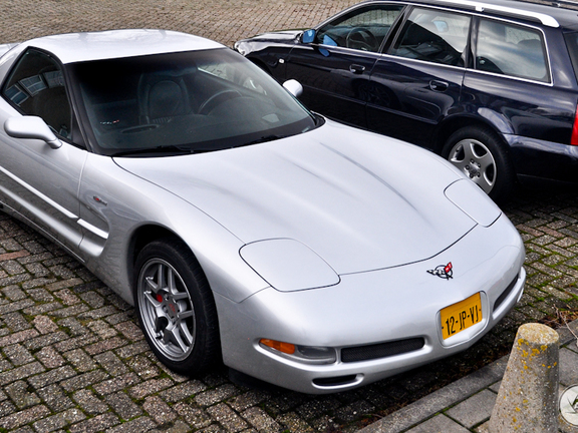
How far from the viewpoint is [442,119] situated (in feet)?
20.1

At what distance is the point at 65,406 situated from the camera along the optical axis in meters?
3.35

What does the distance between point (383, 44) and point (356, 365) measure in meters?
4.34

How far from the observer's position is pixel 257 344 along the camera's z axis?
3126mm

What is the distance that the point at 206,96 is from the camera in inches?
180

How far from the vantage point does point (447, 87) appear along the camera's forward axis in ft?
20.0

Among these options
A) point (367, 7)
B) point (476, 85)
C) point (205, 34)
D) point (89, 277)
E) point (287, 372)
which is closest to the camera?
point (287, 372)

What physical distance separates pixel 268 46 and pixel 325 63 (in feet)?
3.30

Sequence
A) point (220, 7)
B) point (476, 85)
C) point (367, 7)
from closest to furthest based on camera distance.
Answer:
point (476, 85) < point (367, 7) < point (220, 7)

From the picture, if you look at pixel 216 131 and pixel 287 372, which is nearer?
pixel 287 372

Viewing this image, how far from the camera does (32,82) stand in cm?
476

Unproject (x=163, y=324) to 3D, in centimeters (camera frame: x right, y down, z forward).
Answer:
(-68, 58, 368)

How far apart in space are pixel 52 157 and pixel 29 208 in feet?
1.90

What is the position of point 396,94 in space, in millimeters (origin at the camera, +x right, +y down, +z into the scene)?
(1017, -1150, 6426)

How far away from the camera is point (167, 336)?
3632 mm

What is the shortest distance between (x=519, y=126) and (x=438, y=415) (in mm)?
3161

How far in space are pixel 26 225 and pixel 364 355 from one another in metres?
3.15

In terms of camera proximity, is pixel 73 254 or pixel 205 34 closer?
pixel 73 254

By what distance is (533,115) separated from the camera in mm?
5562

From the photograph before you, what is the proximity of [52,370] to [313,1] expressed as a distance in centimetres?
1544

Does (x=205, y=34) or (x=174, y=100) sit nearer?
(x=174, y=100)

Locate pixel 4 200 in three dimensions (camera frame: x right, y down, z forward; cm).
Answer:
(-209, -11, 498)

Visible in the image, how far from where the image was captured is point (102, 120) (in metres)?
4.20
